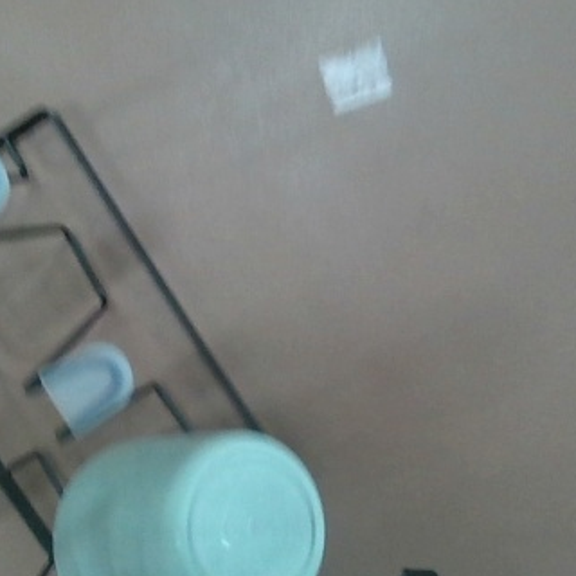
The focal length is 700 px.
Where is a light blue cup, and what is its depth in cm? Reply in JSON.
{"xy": [189, 535], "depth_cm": 20.9}
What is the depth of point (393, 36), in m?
0.324
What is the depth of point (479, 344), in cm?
34.6
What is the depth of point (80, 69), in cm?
33.5
